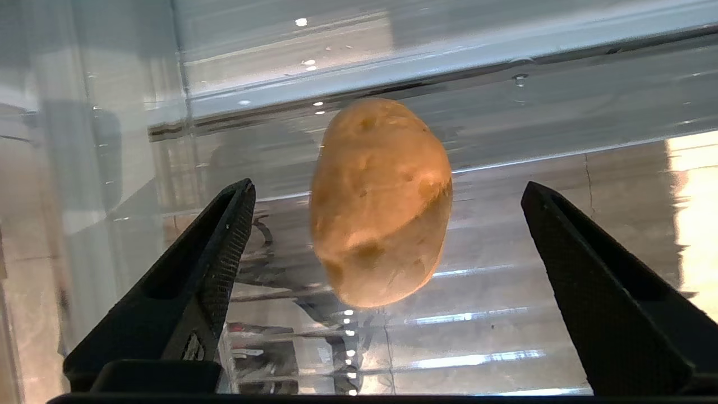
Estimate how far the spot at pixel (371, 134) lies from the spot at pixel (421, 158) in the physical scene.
0.021 meters

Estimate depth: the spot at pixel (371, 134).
0.140 meters

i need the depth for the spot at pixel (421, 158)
0.137 meters

